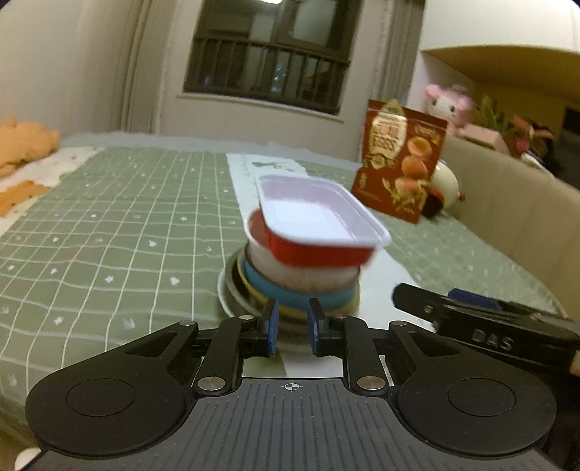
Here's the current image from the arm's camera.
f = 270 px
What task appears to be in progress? Apparently stacking or picking up containers
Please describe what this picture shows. A black gripper faces a stack of differently coloured containers on a green checked surface, with a brown printed package and a window behind them.
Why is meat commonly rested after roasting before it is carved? Resting helps the meat retain more of its juices when it is carved.
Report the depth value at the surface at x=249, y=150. 47.6 inches
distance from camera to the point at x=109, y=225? 16.9 inches
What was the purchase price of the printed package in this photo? The photo cannot show its price.
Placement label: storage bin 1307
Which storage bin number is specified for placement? The specified storage bin is number 1307.
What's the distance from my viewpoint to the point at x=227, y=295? 12.1 inches
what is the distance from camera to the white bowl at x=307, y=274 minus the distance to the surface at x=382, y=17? -59.6 inches
